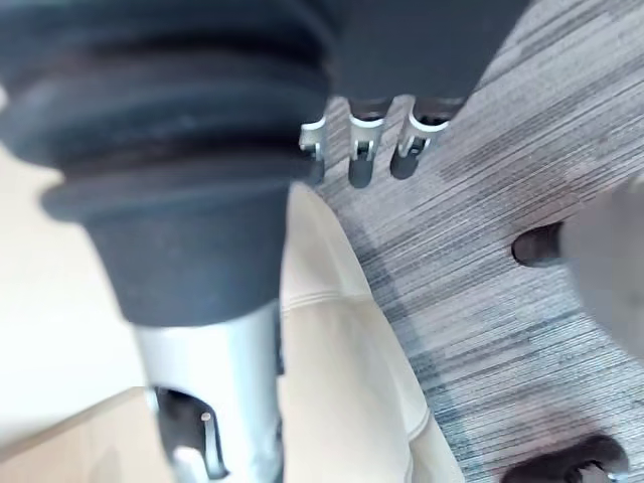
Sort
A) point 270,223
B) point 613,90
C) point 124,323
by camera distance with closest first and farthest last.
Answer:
point 270,223, point 124,323, point 613,90

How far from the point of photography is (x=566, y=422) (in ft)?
1.568

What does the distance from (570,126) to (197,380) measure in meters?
0.651

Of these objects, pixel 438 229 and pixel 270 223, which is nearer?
pixel 270 223

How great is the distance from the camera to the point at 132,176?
4.7cm

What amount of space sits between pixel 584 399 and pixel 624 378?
66mm

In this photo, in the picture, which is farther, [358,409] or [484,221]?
[484,221]

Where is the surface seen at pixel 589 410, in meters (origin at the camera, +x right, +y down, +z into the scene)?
(0.431, 0.246, 0.467)

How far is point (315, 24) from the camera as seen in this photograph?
5.3 centimetres

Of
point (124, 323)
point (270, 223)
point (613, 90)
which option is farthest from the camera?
point (613, 90)

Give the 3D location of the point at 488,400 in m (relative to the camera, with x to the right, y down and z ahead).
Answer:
(0.296, 0.252, 0.515)

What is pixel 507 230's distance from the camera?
506 millimetres

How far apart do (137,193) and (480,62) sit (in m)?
0.087

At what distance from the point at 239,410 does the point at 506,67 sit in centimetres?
68.5

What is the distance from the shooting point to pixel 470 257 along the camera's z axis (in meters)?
0.524

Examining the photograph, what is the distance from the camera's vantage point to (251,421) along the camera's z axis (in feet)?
0.220

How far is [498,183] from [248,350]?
22.61 inches

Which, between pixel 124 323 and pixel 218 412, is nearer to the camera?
pixel 218 412

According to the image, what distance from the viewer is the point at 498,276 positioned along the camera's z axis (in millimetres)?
509

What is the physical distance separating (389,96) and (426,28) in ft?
0.071

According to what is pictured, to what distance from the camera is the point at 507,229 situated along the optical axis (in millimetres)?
506

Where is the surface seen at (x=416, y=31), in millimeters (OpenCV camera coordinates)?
(22, -48, 65)

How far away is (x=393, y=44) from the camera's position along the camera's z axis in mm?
67
